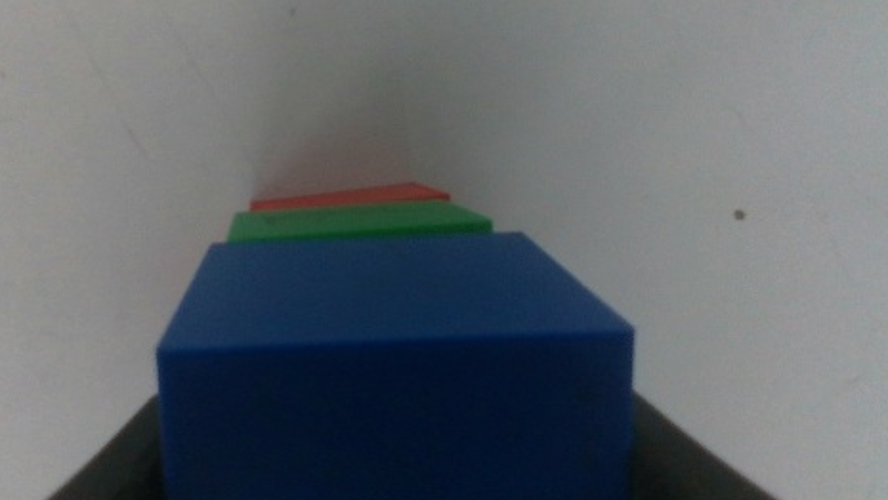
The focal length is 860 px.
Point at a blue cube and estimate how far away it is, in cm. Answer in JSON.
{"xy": [396, 386], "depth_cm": 10.1}
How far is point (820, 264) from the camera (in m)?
0.271
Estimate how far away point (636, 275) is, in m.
0.265
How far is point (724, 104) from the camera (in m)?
0.262
